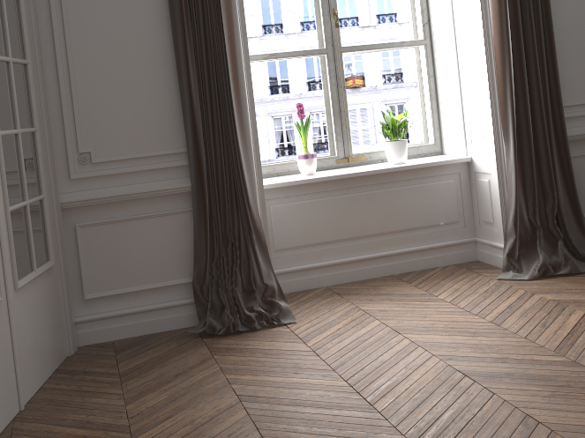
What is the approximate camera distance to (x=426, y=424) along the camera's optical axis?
284 cm

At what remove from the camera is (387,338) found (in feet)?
12.5

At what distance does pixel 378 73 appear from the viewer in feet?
26.8

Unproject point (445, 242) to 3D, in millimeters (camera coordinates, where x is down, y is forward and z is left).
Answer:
(149, 5153, -994)

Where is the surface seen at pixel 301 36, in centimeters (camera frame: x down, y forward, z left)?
(-190, 799, -9)

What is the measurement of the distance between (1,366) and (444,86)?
11.0 feet

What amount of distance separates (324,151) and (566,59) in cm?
362

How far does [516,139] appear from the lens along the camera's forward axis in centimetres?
472

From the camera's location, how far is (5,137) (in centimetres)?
342

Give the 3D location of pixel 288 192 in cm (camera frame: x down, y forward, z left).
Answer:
(-17, 485, 2)

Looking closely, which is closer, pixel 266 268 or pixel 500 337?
pixel 500 337

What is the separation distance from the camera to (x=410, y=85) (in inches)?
323

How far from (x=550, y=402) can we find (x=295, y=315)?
174cm

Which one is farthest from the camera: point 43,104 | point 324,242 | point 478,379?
point 324,242

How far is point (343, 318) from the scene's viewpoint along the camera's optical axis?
423 cm

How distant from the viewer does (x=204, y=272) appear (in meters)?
4.26

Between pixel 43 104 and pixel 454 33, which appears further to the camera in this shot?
pixel 454 33

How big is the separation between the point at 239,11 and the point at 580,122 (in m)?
2.30

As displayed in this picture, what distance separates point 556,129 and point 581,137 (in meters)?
0.25

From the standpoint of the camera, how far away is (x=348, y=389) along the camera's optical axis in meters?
3.23

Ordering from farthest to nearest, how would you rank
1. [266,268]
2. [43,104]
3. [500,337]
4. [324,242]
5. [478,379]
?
1. [324,242]
2. [266,268]
3. [43,104]
4. [500,337]
5. [478,379]

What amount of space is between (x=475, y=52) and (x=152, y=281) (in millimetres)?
2415
